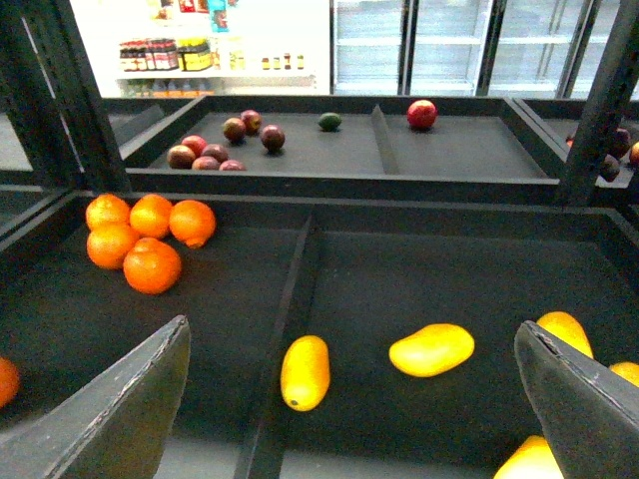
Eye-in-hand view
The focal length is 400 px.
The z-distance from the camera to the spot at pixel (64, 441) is 0.061 meters.
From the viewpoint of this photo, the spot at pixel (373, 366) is 0.587 meters away.
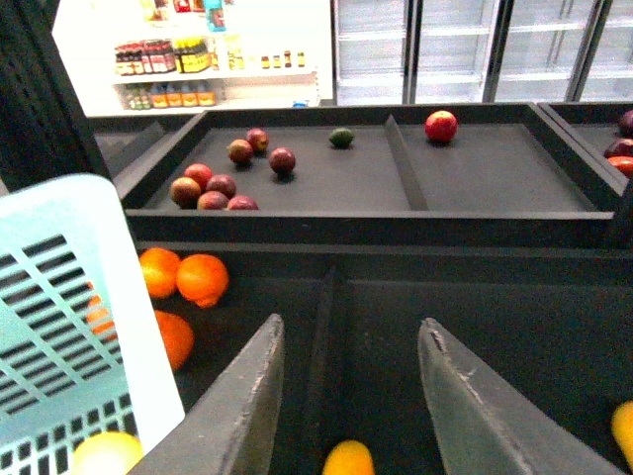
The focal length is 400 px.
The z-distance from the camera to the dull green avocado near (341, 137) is 1.247 meters.
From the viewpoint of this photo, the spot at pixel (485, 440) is 0.062 meters away.
